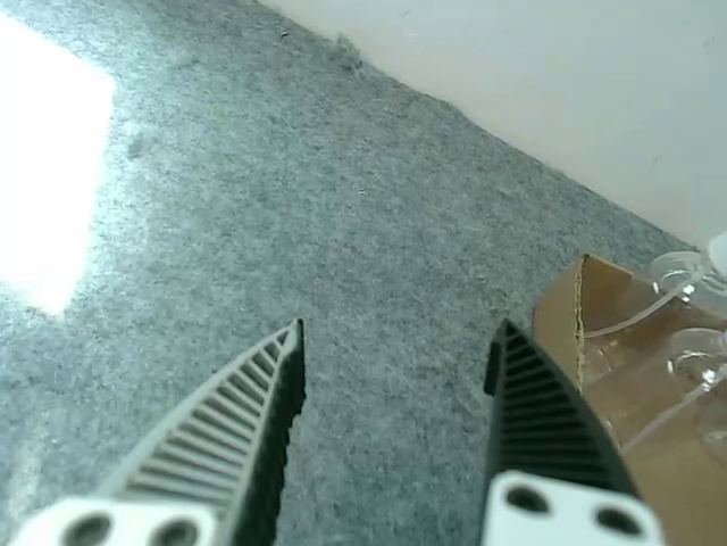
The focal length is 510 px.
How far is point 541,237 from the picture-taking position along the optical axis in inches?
17.89

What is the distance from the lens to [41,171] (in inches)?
13.58

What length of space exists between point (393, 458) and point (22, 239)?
0.26 meters

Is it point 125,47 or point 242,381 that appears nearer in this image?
point 242,381

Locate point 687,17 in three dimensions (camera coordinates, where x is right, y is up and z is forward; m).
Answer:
(0.258, 0.207, 0.409)

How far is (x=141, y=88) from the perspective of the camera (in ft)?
1.36

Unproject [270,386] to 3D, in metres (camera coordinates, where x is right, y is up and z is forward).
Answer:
(-0.020, -0.023, 0.107)

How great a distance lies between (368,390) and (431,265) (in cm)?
12.3

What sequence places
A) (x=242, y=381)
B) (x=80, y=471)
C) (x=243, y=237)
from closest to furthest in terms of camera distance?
(x=242, y=381), (x=80, y=471), (x=243, y=237)

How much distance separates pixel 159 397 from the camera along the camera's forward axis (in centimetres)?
27.4

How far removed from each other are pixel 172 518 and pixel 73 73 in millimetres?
433

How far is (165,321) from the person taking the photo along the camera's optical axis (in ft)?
1.00

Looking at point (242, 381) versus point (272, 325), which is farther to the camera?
point (272, 325)

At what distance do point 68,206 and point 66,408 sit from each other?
140 millimetres

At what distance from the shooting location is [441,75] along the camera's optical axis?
0.53 meters

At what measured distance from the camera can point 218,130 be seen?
413 millimetres

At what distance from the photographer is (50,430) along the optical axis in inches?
9.91

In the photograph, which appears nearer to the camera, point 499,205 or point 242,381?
point 242,381

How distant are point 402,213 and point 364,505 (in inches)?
9.03

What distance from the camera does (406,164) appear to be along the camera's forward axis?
45.6 centimetres

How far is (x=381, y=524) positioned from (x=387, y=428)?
0.173 feet

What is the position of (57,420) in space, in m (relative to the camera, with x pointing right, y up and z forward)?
(-0.152, -0.071, 0.255)

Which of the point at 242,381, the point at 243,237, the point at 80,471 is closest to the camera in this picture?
the point at 242,381
